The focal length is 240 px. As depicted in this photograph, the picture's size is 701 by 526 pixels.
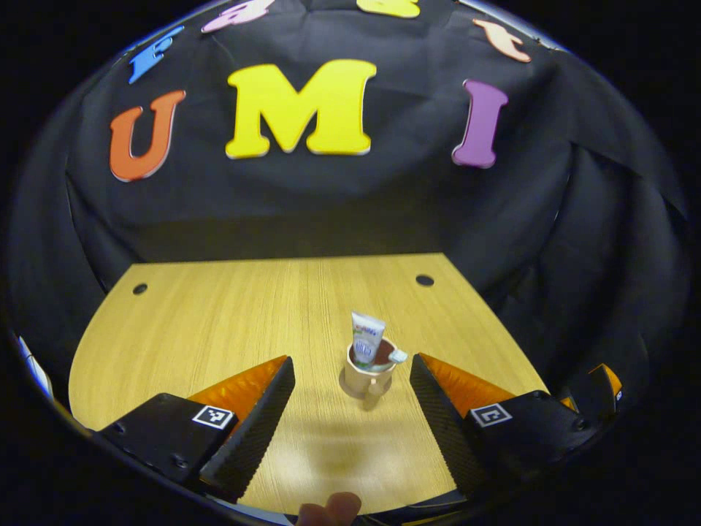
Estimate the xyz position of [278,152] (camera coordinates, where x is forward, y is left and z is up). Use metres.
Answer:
(0.362, 0.129, 0.226)

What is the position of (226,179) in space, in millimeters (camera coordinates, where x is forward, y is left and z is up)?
(372, 234, 180)

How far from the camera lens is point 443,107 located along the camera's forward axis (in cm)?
32.7

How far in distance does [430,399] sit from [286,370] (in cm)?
8.9

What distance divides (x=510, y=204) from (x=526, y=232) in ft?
0.28

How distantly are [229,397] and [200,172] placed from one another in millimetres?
449

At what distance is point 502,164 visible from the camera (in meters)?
0.40

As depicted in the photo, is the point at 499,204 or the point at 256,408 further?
the point at 499,204

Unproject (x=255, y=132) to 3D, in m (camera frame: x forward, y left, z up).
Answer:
(0.335, 0.172, 0.268)

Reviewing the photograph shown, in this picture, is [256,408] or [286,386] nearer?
[256,408]

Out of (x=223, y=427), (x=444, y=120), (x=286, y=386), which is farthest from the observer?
(x=444, y=120)

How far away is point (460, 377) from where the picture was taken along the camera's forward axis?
10.6cm

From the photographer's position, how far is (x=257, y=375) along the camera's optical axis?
113 mm

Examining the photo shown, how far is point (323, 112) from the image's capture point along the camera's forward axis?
1.085 ft

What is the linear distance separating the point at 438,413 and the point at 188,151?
54.4 centimetres

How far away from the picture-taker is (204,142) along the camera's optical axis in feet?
1.06

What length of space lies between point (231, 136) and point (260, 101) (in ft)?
0.30

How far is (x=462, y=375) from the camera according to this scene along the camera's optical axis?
10.7 cm

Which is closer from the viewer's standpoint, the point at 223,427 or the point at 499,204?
the point at 223,427

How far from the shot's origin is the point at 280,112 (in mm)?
319

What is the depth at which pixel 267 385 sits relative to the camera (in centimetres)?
10.5

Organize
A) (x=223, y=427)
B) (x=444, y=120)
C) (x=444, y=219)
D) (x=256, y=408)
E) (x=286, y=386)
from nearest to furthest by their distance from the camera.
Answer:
(x=223, y=427), (x=256, y=408), (x=286, y=386), (x=444, y=120), (x=444, y=219)

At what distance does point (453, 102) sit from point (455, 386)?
50.3cm
